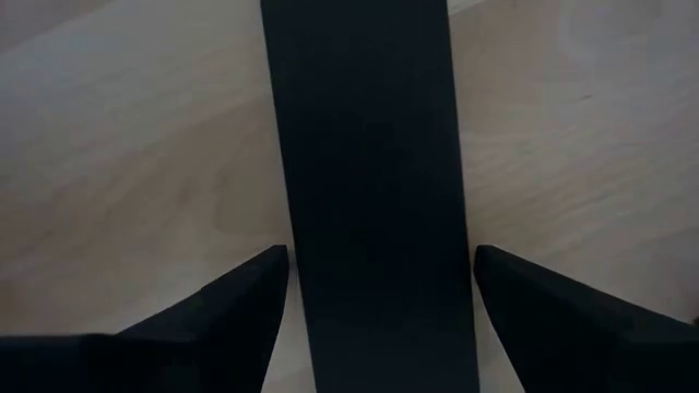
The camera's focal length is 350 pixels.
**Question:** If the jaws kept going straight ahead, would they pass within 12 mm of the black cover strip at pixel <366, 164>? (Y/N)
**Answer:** N

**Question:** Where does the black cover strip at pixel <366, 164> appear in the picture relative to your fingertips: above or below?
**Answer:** The black cover strip at pixel <366, 164> appears above the fingertips in the picture.

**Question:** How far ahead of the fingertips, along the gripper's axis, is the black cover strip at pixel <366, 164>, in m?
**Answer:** The remaining forward travel before the fingers are even with the black cover strip at pixel <366, 164> is 0.009 m.

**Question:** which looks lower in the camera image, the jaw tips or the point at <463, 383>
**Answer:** In the camera image, the point at <463, 383> appears lower than the jaw tips.

